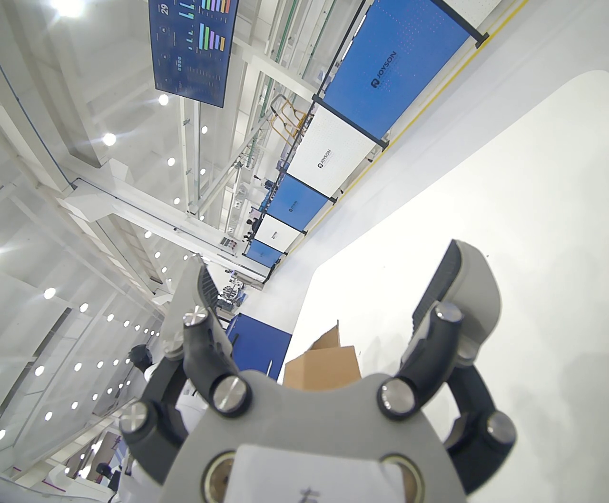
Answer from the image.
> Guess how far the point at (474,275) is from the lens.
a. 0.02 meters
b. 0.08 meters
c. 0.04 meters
b
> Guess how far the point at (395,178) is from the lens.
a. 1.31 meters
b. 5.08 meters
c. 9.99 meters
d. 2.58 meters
d
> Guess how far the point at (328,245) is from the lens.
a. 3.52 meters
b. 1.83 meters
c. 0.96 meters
a
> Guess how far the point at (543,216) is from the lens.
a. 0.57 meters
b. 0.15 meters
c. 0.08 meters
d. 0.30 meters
d
